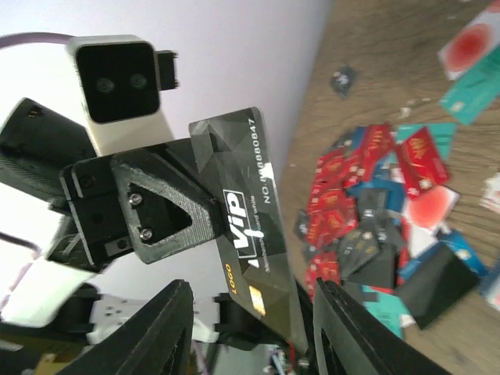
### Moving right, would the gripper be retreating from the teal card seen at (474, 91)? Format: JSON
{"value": false}

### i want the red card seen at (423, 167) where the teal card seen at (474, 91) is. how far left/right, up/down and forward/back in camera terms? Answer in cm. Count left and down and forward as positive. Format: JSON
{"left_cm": -3, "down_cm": -8, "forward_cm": -4}

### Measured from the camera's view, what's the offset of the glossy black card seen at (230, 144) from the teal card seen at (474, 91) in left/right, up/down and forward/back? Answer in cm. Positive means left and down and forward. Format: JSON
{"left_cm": 25, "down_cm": 9, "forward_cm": -22}

